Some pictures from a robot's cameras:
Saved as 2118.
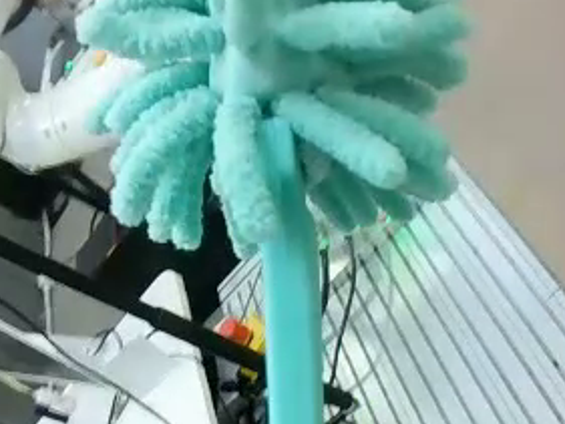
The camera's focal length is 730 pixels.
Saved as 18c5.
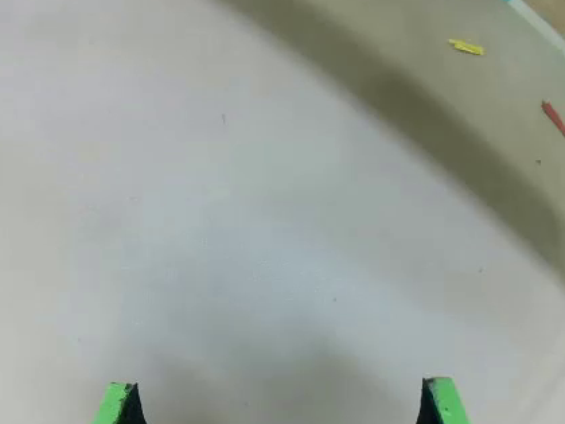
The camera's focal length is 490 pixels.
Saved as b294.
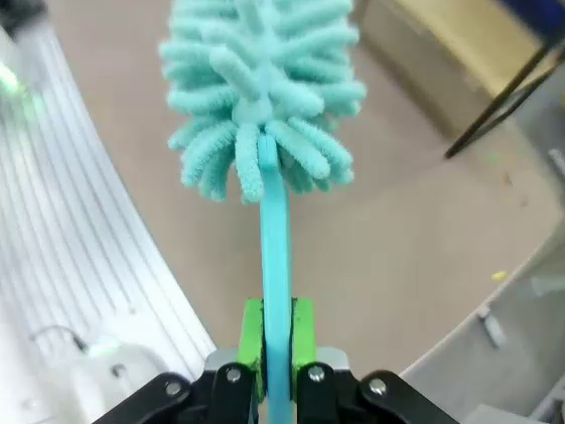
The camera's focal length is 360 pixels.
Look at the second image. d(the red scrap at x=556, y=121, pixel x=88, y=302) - 31 centimetres
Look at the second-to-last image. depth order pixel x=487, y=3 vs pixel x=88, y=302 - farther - pixel x=487, y=3
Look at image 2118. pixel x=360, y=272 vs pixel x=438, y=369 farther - pixel x=360, y=272
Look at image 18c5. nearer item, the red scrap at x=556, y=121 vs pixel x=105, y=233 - pixel x=105, y=233
